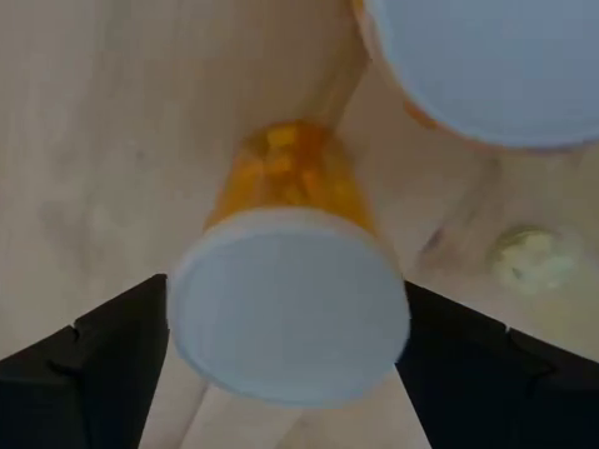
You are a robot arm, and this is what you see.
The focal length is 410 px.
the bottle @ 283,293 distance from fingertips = 3.3 cm.
